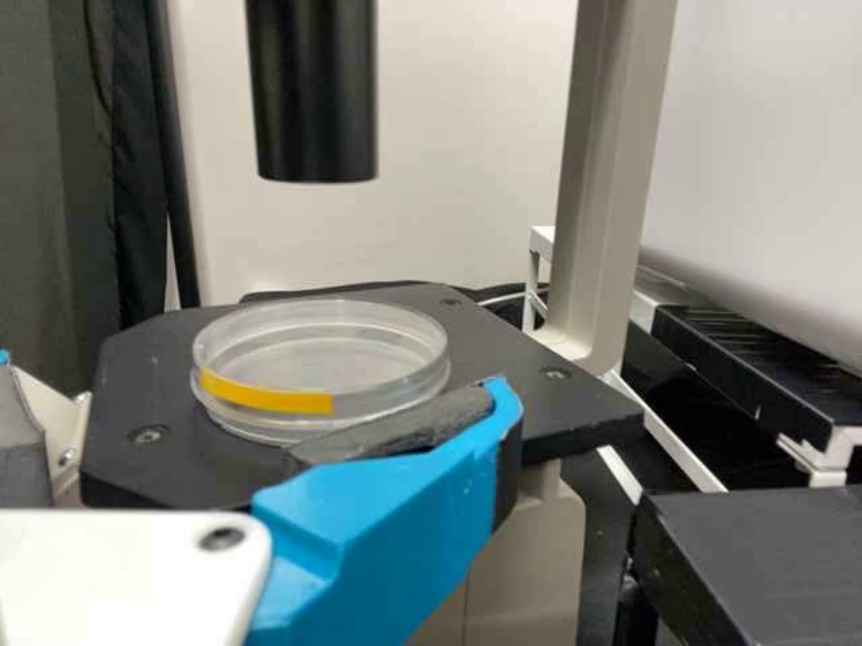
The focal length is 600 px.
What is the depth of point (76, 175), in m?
0.860
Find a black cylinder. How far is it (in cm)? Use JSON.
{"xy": [313, 94], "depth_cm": 19.9}
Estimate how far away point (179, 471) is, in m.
0.175
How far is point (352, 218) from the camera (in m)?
0.971
